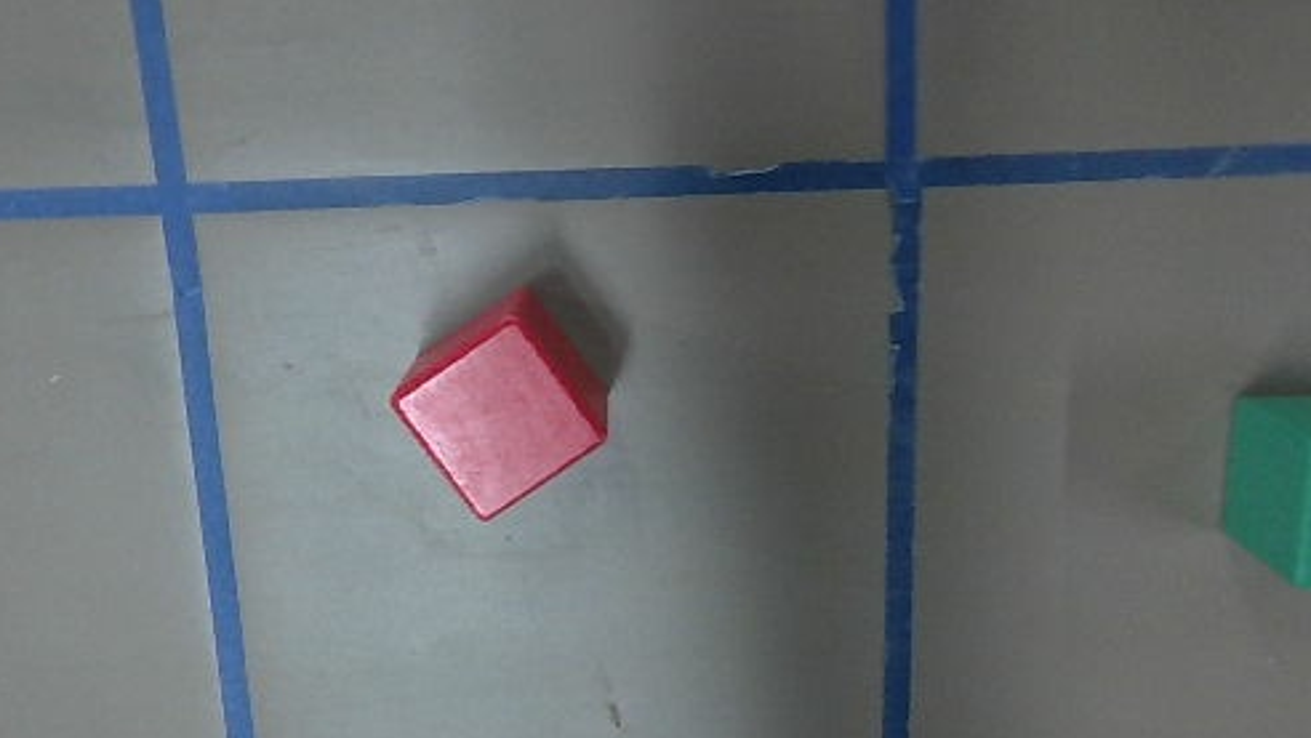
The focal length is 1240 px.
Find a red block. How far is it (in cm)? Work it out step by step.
Location: (507, 406)
Edges: (453, 337), (557, 472)
Size in the image = √((557 - 453)² + (472 - 337)²) = 170 px
Physical size ≈ 5.2 cm
Distance = focal length × physical size / size in the image = 1240 × 5.2 / 170 = 37.9 cm
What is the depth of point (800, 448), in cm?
42.9
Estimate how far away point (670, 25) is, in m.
0.39
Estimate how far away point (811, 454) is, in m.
0.43
